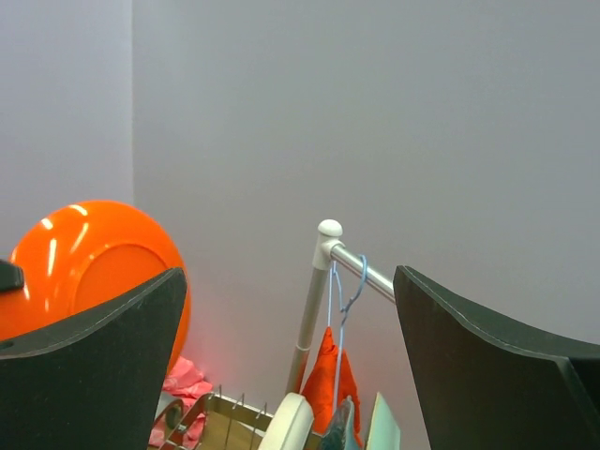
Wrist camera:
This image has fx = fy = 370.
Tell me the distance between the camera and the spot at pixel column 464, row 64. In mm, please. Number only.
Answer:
505
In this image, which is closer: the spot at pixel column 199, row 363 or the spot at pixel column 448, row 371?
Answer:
spot at pixel column 448, row 371
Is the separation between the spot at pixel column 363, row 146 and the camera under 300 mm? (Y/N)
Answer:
N
